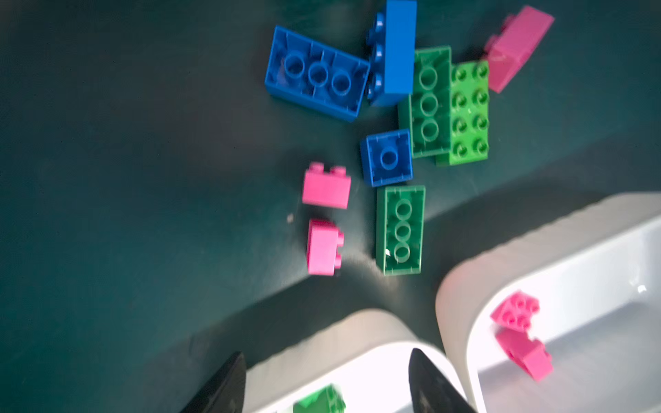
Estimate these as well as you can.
**Were this image turned on its side clockwise, would the green lego located at column 423, row 110 be shown below or above the blue brick located at column 315, row 76?**
below

**If the green lego located at column 423, row 110 tows the blue brick located at column 315, row 76 behind it, which way is the pair heading in the image, right or left?**
right

